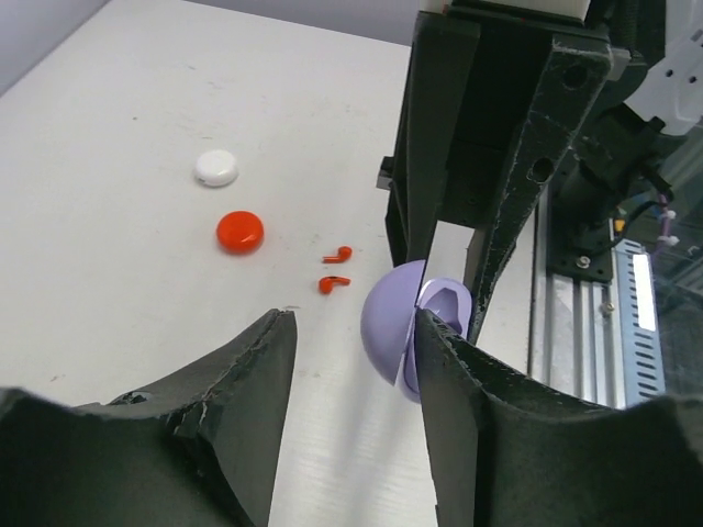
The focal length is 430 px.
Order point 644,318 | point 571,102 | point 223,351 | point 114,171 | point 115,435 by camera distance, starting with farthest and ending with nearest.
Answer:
point 114,171 → point 644,318 → point 571,102 → point 223,351 → point 115,435

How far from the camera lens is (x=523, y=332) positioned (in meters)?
0.426

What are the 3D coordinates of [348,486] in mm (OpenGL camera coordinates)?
(-3, -177, -345)

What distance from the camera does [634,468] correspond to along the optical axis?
0.037 m

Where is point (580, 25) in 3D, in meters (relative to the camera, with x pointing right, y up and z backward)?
(0.081, 0.086, -0.151)

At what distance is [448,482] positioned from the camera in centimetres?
9.5

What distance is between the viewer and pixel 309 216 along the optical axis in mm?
486

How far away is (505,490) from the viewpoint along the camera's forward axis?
61 mm

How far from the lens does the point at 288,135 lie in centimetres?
55.4

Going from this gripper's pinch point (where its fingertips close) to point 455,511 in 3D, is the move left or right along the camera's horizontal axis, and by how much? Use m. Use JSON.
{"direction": "right", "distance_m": 0.021}

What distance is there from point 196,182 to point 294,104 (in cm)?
18.1

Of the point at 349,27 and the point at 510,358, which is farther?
the point at 349,27

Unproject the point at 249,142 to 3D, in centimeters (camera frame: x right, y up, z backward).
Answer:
(-12.9, 15.9, -54.4)

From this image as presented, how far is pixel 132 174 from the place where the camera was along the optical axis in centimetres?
50.5

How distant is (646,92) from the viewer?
36.8 cm

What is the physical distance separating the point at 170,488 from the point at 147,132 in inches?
22.57

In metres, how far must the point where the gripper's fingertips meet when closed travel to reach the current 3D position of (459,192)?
0.094

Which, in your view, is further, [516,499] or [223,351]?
[223,351]

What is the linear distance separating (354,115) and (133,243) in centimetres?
32.1

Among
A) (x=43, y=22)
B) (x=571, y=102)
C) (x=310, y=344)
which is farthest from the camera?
(x=43, y=22)

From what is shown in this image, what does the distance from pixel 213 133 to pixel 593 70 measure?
0.491 m

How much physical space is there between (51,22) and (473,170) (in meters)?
0.729

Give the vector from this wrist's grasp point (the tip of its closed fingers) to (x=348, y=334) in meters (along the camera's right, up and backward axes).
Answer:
(-0.003, -0.046, -0.265)

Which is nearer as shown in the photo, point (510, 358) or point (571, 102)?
point (571, 102)

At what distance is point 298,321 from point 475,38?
316mm

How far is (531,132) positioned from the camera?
0.515ft

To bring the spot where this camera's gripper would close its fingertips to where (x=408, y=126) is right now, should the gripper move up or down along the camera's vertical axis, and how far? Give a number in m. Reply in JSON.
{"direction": "up", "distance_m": 0.073}
